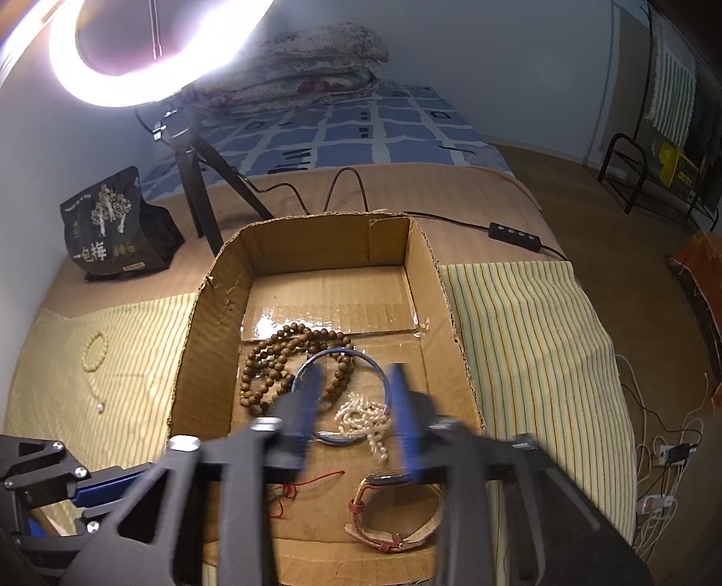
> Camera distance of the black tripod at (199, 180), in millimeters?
Estimated at 235 millimeters.
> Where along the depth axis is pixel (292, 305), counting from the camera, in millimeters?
About 246 millimeters from the camera.
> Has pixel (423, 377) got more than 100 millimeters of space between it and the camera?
Yes
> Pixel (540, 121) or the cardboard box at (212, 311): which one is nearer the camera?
The cardboard box at (212, 311) is closer.
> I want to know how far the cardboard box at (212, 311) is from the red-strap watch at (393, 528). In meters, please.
~0.207 meters
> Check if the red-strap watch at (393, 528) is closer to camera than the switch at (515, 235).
Yes
